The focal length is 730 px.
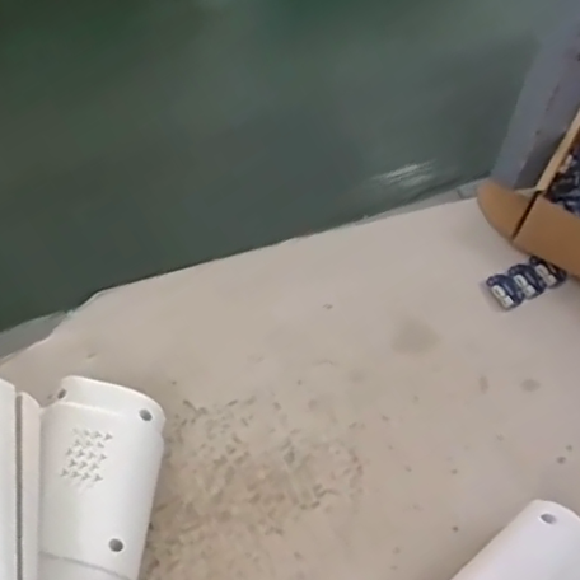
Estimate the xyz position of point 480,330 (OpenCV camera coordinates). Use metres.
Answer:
(0.135, 0.031, 0.520)

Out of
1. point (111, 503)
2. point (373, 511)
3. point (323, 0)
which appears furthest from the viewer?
point (323, 0)

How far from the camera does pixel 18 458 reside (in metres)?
0.342

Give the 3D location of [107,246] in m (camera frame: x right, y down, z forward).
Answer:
(-0.225, -0.050, 0.912)

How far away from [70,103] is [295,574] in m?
0.637

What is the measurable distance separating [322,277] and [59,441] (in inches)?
8.83

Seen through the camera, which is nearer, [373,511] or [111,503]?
[111,503]

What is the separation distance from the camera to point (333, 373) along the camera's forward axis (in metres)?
0.499

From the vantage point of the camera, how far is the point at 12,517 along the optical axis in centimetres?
32.2

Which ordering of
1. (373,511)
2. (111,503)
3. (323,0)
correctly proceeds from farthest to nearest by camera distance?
(323,0), (373,511), (111,503)

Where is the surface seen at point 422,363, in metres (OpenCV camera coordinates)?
(0.093, 0.053, 0.508)

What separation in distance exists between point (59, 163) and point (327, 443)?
0.565 meters

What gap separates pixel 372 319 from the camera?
52.1cm

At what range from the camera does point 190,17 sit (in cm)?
82.2

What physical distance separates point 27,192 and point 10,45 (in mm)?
157

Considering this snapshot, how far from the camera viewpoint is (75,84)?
855 mm

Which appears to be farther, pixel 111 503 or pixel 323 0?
pixel 323 0

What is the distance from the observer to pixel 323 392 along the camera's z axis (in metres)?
0.489

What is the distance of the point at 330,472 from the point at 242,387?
8.2 centimetres

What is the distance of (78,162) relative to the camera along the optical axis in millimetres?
884

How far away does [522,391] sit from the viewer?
0.497 meters

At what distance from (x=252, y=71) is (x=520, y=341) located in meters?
0.468
